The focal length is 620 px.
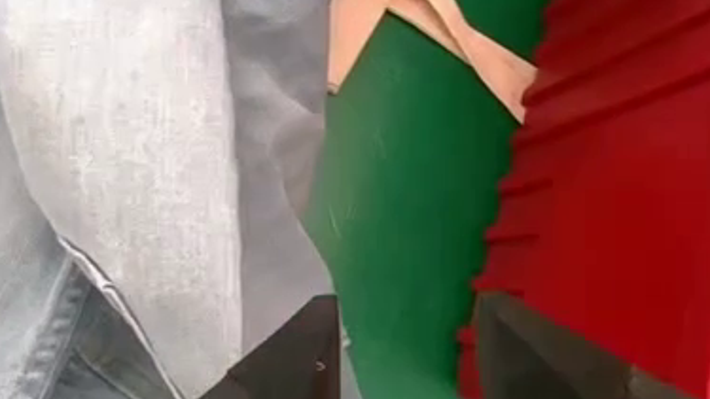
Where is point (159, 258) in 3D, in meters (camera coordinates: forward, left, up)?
(0.204, 0.066, -0.020)

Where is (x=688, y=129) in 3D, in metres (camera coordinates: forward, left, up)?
(0.237, -0.127, 0.027)

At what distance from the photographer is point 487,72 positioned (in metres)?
0.403

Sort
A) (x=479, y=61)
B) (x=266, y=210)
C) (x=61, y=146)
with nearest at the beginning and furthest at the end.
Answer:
(x=61, y=146) → (x=266, y=210) → (x=479, y=61)

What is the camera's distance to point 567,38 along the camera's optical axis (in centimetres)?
37.8

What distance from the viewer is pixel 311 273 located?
0.312 meters

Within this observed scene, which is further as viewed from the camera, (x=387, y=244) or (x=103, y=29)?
(x=387, y=244)

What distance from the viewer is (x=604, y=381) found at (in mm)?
71

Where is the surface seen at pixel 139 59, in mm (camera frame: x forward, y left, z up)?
(220, 77, 50)

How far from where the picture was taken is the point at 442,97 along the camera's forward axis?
391 mm

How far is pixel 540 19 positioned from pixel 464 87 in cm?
8.2

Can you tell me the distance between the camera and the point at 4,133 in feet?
0.786

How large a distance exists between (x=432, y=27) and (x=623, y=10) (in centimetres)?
11.3

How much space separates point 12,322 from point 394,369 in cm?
20.5

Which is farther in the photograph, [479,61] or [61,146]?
[479,61]

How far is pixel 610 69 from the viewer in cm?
31.2

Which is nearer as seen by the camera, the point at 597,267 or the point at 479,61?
the point at 597,267

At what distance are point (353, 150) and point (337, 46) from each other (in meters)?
0.060

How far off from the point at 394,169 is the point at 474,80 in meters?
0.084

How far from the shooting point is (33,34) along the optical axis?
213 mm

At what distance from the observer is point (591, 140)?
304 mm

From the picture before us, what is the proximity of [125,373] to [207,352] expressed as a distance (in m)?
0.071

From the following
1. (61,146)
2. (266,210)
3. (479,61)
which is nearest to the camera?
(61,146)
